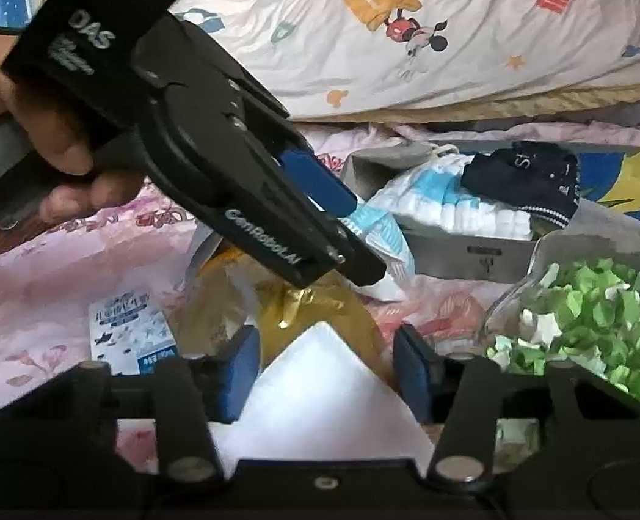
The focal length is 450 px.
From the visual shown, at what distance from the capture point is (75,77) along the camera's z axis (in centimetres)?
13.8

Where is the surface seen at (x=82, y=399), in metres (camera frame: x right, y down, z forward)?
(-0.045, 0.026, 0.077)

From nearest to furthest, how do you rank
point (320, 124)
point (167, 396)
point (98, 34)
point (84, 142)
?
point (167, 396) < point (98, 34) < point (84, 142) < point (320, 124)

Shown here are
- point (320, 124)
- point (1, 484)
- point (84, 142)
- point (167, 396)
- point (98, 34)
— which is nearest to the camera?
point (1, 484)

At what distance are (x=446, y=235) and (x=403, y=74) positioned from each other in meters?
0.395

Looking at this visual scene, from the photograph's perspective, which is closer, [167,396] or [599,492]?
[599,492]

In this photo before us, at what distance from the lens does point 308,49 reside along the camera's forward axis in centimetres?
68.0

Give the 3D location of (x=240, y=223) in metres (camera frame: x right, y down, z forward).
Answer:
(-0.028, -0.013, 0.167)

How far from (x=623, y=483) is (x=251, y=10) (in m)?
0.882

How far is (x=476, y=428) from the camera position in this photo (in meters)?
0.070

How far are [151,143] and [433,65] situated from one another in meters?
0.563

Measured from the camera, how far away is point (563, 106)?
0.549m

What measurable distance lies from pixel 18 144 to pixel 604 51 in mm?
648

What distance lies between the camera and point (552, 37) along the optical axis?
1.734 feet

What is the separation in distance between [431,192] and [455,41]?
37.2 centimetres

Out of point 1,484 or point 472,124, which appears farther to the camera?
point 472,124

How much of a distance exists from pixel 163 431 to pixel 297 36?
0.732 m

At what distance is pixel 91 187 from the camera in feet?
0.577

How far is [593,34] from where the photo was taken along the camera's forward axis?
1.654 ft

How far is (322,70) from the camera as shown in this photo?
2.198 feet

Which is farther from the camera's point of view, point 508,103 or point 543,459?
point 508,103

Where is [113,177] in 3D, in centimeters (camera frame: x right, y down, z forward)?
(-8.2, -3.2, 17.3)

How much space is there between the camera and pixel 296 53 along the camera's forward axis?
68.6 centimetres
